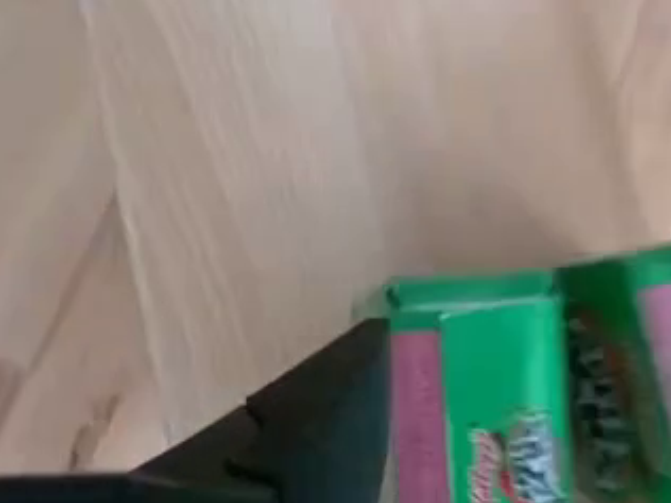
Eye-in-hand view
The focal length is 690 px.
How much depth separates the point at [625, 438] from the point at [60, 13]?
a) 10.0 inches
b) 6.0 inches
a) 10.0 inches
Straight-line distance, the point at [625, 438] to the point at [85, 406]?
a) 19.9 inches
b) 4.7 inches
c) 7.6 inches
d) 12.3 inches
d) 12.3 inches
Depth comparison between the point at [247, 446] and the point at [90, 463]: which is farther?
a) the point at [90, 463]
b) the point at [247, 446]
a) the point at [90, 463]
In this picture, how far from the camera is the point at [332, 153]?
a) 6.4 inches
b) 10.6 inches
b) 10.6 inches
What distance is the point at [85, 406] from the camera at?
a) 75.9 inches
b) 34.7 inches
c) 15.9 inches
c) 15.9 inches
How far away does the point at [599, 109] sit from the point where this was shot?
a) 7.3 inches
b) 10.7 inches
b) 10.7 inches
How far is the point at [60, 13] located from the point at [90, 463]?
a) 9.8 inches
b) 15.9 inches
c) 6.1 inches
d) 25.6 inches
a) 9.8 inches
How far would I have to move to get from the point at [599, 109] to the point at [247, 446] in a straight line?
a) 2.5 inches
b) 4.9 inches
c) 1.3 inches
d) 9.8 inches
d) 9.8 inches
